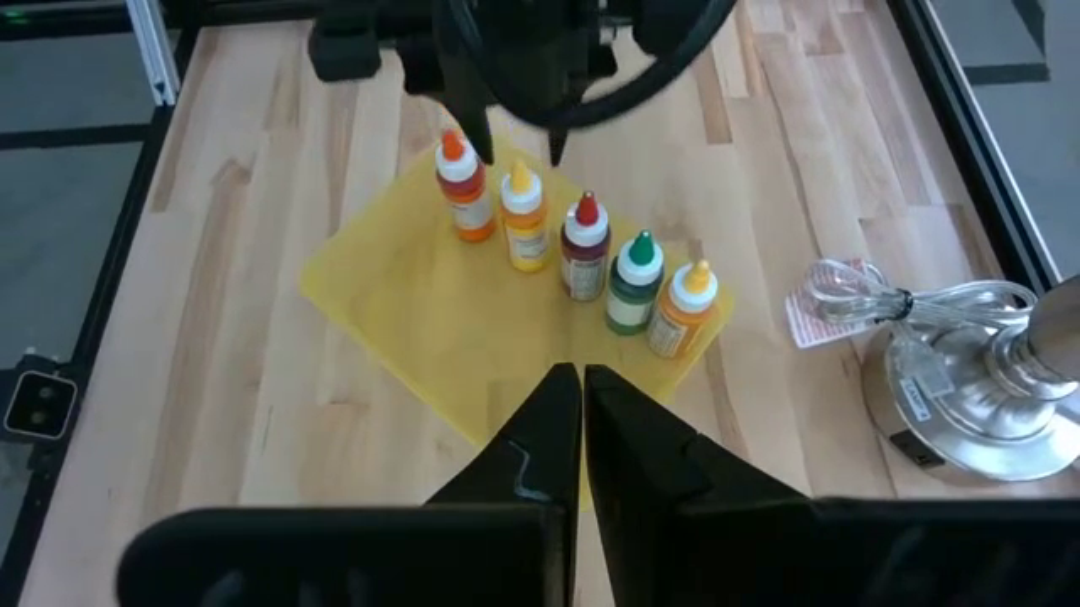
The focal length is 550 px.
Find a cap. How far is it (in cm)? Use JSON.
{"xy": [638, 262], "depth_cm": 33.6}
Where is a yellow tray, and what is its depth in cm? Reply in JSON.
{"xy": [466, 322], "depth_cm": 43.3}
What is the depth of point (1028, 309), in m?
0.351
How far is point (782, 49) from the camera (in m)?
0.532
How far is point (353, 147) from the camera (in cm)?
51.1
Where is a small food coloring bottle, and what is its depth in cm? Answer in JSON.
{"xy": [459, 167], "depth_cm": 37.9}
